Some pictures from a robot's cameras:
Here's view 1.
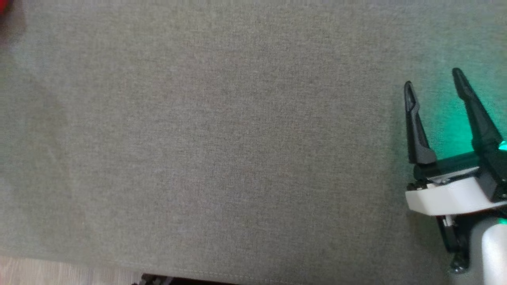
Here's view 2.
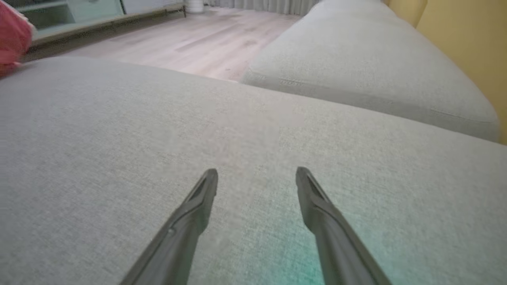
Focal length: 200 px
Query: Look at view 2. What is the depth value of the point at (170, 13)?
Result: 262.3 cm
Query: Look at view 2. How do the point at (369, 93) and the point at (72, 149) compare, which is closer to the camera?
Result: the point at (72, 149)
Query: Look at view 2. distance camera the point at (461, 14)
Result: 62.2 cm
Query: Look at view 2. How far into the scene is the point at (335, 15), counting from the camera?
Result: 79.5 cm
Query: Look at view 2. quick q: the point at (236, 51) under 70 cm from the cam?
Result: nope
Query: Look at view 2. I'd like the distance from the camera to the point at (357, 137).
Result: 19.4 cm
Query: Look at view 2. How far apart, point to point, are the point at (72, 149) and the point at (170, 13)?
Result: 332.1 cm
